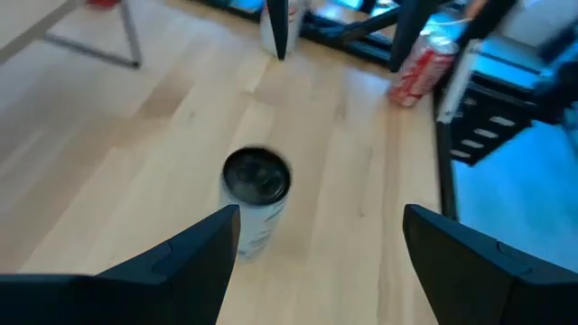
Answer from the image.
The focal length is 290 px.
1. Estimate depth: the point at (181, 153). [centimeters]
38.8 cm
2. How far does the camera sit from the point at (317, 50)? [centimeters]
57.4 cm
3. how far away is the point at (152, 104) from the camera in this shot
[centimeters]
42.0 cm
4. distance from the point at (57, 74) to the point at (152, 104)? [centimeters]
13.8 cm
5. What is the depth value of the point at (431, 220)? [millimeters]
88 mm
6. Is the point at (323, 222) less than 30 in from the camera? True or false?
true
